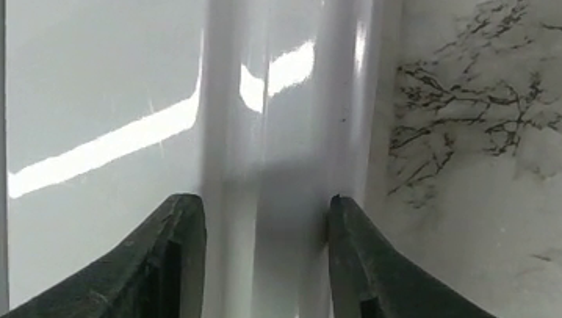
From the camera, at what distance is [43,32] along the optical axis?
0.541 ft

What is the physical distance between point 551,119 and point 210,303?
0.567ft

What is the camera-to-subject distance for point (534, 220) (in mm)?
281

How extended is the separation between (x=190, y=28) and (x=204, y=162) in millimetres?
30

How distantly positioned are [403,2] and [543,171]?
9.0 centimetres

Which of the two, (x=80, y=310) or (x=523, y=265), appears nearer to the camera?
(x=80, y=310)

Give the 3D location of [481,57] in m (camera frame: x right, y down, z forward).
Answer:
(0.082, -0.042, 0.274)

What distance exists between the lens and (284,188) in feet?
0.483

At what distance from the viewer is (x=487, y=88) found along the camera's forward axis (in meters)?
0.276

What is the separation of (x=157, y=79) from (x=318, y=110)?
39 millimetres

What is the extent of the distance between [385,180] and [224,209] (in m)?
0.160

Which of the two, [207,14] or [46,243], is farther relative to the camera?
[46,243]

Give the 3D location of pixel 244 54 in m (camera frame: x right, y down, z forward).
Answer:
(-0.008, -0.022, 0.144)

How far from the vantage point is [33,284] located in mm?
184

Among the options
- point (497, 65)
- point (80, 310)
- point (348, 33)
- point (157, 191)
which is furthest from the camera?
point (497, 65)

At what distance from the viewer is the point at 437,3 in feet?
0.905

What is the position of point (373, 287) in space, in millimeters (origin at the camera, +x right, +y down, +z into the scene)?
(12, 17, 92)

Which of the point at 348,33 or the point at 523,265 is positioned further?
the point at 523,265

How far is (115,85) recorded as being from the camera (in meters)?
0.159

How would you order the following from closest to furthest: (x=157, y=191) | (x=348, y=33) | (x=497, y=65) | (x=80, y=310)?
(x=80, y=310), (x=348, y=33), (x=157, y=191), (x=497, y=65)

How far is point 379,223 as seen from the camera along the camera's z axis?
30.7 centimetres

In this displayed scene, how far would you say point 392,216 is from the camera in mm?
305
